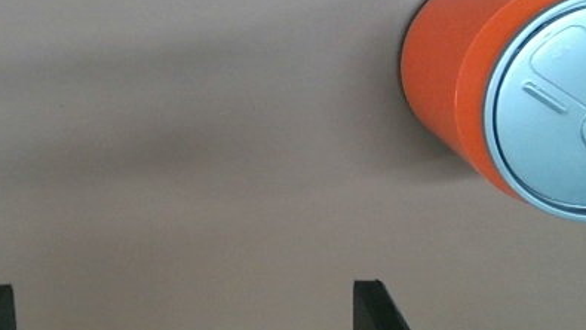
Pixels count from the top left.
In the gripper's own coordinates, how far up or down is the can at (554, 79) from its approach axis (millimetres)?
Up 34 millimetres.
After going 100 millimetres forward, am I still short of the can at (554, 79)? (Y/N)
Y.
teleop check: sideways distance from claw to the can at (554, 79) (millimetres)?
Right 239 millimetres.
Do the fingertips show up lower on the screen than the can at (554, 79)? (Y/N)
Y.
